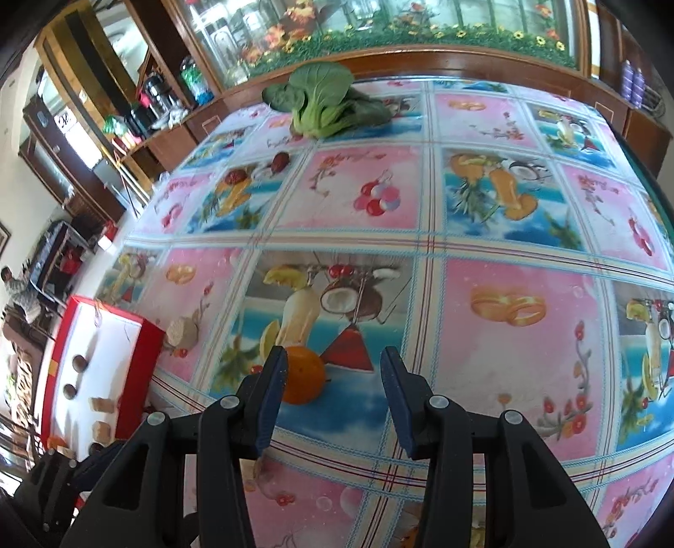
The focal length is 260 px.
**Question:** How much distance separates the camera from the spot at pixel (352, 368)? Roughly is fine. Answer in a sentence.
**Answer:** The depth of the spot at pixel (352, 368) is 6 in.

**Question:** quick q: the spot at pixel (260, 182) farther from cam than the spot at pixel (552, 300)?
**Answer:** yes

**Question:** Depth-wise, the spot at pixel (466, 302) or the spot at pixel (166, 208): which comes first? Answer in a sentence.
**Answer:** Between the spot at pixel (166, 208) and the spot at pixel (466, 302), the nearer to the camera turns out to be the spot at pixel (466, 302).

**Question:** Is the distance from the camera to the spot at pixel (447, 296) greater than the distance to the spot at pixel (418, 216)?
**Answer:** no

**Question:** What is the distance between the spot at pixel (166, 208) and the spot at pixel (447, 296), measured point to point? Roughly is fine. Answer in a sentence.
**Answer:** The Euclidean distance from the spot at pixel (166, 208) to the spot at pixel (447, 296) measures 15 in.

**Question:** How far does the spot at pixel (260, 182) sit from the spot at pixel (352, 368)? Roughly is fine. Answer in a sentence.
**Answer:** Between the spot at pixel (352, 368) and the spot at pixel (260, 182), the distance is 9 in.

